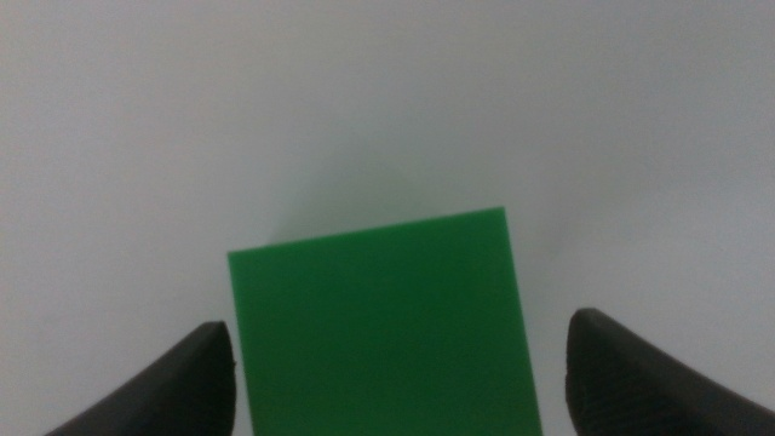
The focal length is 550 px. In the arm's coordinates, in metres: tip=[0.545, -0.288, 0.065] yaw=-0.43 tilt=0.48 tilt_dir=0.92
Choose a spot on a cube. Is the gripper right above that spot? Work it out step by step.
Cube: at (382, 327)
Spot straight below the gripper: (410, 352)
Gap right in the picture ≈ -0.008 m
Gap up in the picture ≈ 0.007 m
Picture right, in the arm's axes = (cos(yaw), sin(yaw)) = (cos(-0.43), sin(-0.43)) = (0.909, -0.417)
Picture up, in the arm's axes = (-sin(yaw), cos(yaw)) = (0.417, 0.909)
Move = gap right × picture right + gap up × picture up = -0.008 × (0.909, -0.417) + 0.007 × (0.417, 0.909) = (-0.004, 0.010) m
Target = tip + move = (0.545, -0.288) + (-0.004, 0.010) = (0.541, -0.278) m
Length of the move = √((-0.004)² + 0.010²) = 0.011 m
Lined up (within 0.02 m)? 0.011 < 0.02, so yes
